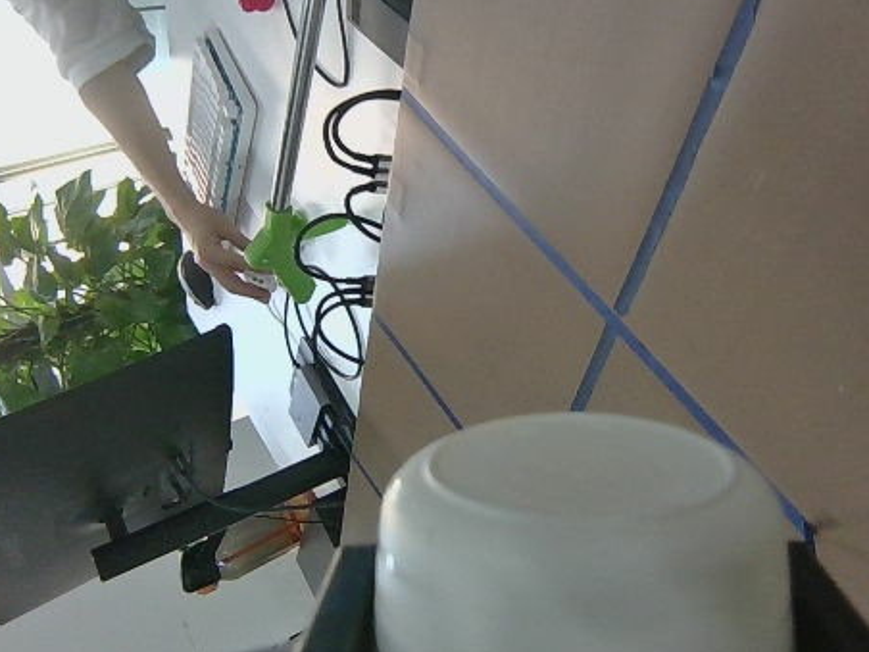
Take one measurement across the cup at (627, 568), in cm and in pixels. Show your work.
Physical size ≈ 5.6 cm
Edge pixels: (377, 568), (787, 568)
Apparent size = 787 - 377 = 410 px
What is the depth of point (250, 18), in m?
1.00
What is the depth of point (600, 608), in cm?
10.5
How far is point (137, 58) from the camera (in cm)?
117.2
